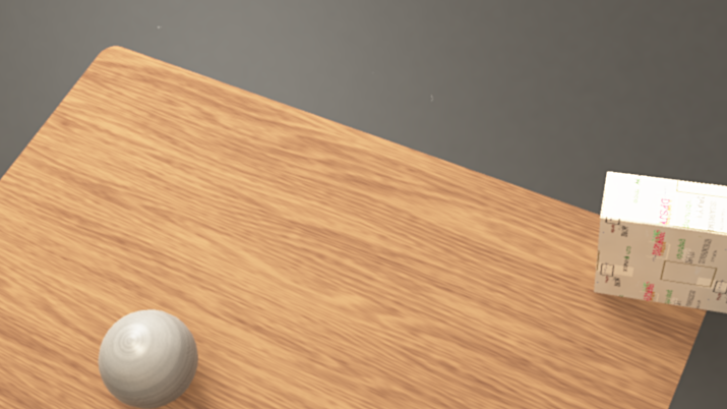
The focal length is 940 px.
How far from the box at column 678, row 241 is the spot at pixel column 654, row 64? Roughly is fine.
Answer: about 19 centimeters
What's the distance to the spot at pixel column 211, row 246 from the camera position? Roughly is fine.
Answer: about 61 centimeters
In the actual world, the ball at column 147, row 359 is how far from the spot at pixel column 692, row 133? Roughly is fine.
Answer: about 36 centimeters
How far apart, point to point, are the spot at pixel column 716, row 306 and the spot at pixel column 659, row 260? Roughly is fine.
Answer: about 6 centimeters
closest to cam between the spot at pixel column 654, row 64 and the spot at pixel column 716, row 306?
Answer: the spot at pixel column 716, row 306
Let me know the depth of the box at column 678, row 241. Roughly is fine.
Answer: about 48 centimeters
How far away does the ball at column 147, row 359 sit from the point where this was shot? Roughly is fine.
Answer: about 52 centimeters
Find the real distance, not the image one, between the spot at pixel column 211, row 246 and the spot at pixel column 627, row 271. Roughly is fine.
Answer: about 26 centimeters
